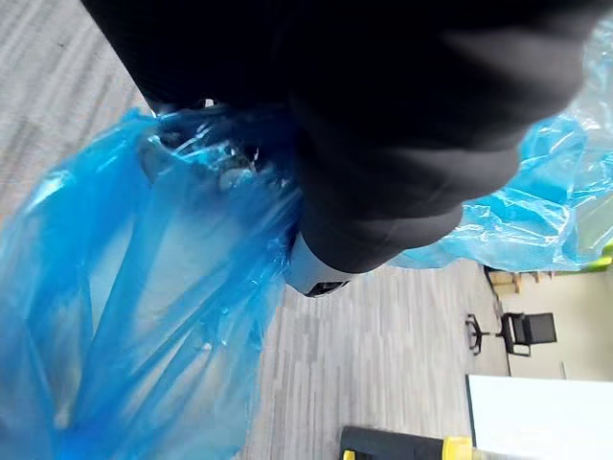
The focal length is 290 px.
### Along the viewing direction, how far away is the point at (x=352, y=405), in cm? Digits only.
119

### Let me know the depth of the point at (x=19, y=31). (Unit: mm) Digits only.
532

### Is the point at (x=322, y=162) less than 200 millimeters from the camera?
Yep.

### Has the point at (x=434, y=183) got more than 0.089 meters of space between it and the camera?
Nope.

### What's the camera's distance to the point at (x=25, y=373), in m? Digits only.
0.14

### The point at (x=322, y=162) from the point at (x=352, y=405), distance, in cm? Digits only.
133

